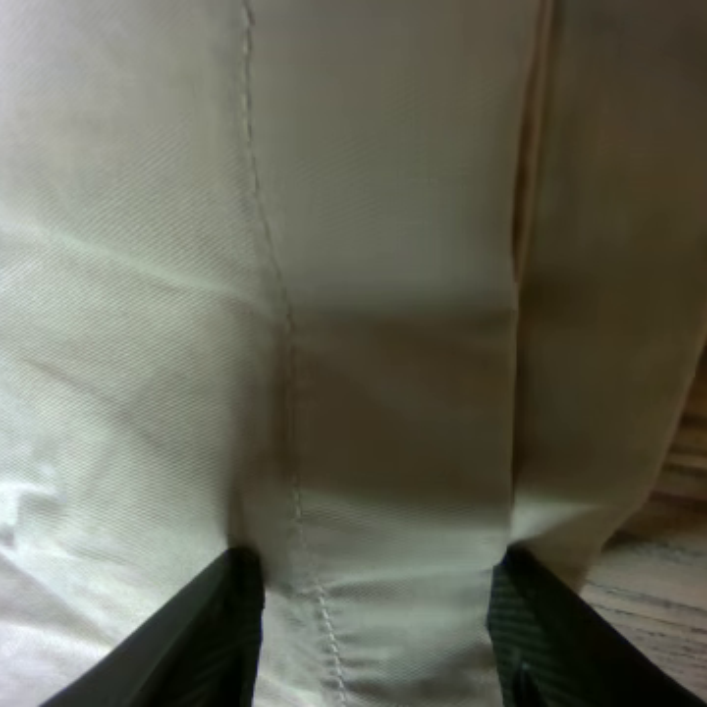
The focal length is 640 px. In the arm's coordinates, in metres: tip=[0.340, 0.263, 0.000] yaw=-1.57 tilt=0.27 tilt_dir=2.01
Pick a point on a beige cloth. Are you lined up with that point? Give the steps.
Beige cloth: at (138, 295)
Spot straight below the gripper: (375, 577)
Gap right in the image ~ -0.034 m
Gap up in the image ~ 0.041 m
Image right, in the arm's axes = (cos(yaw), sin(yaw)) = (cos(-1.57), sin(-1.57)) = (0.001, -1.000)
Image up, in the arm's axes = (-sin(yaw), cos(yaw)) = (1.000, 0.001)
Move = gap right * image right + gap up * image up = -0.034 * (0.001, -1.000) + 0.041 * (1.000, 0.001) = (0.041, 0.034) m
Goal = tip + move = (0.340, 0.263) + (0.041, 0.034) = (0.381, 0.297) m
Distance to move = sqrt(0.041**2 + 0.034**2) = 0.053 m
Lined up (within 0.02 m)? 0.053 >= 0.02, so no
